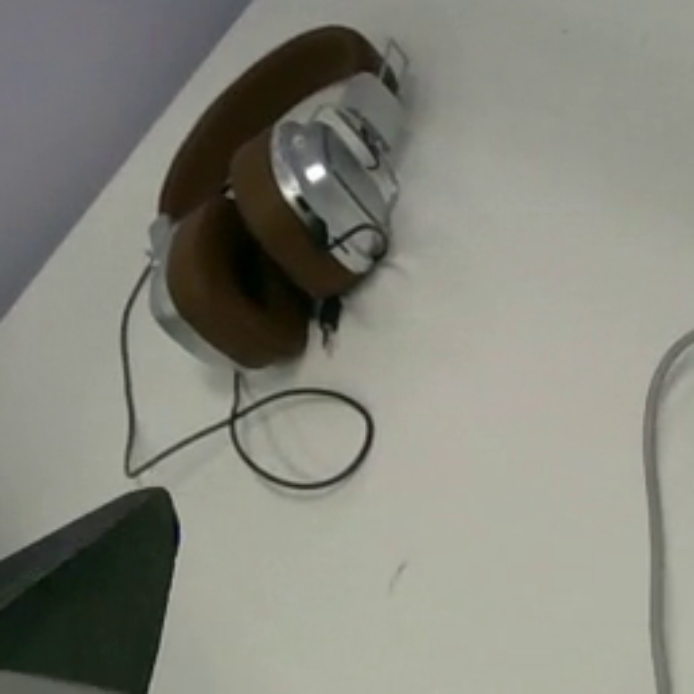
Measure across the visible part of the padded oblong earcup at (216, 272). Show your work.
True size ≈ 7.5 cm
Opposite edges: (180, 225), (284, 358)
Size in pixels = √((284 - 180)² + (358 - 225)²) = 169 px
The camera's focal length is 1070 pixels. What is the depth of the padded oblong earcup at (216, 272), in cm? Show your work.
Distance from the camera = focal length × true size / size in pixels = 1070 × 7.5 / 169 = 47.5 cm
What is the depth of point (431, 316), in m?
0.459
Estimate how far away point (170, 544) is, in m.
0.149
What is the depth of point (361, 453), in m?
0.444
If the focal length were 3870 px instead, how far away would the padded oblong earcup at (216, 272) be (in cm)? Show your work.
Distance from the camera = focal length × true size / size in pixels = 3870 × 7.5 / 169 = 171.7 cm
